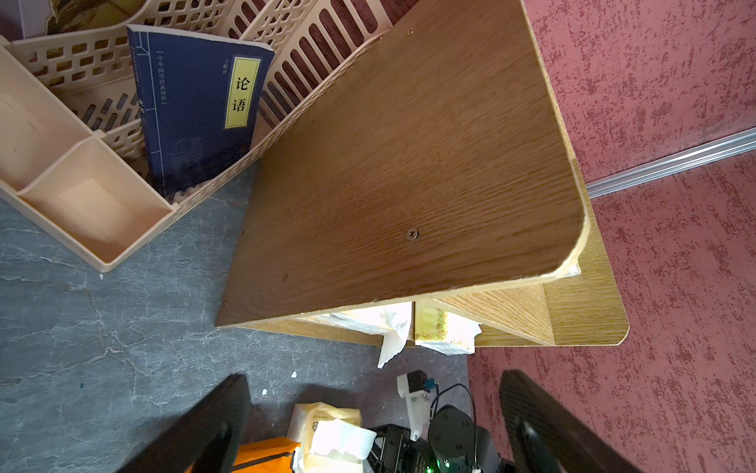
Test item: indicate whether the dark blue book near (196,107) is located left or right of the gripper.
(1) right
(2) left
2

What's the along-axis gap between the gripper tips and the dark blue book near (196,107)?
(1) 25.9 cm
(2) 2.5 cm
(3) 5.4 cm
(4) 11.9 cm
1

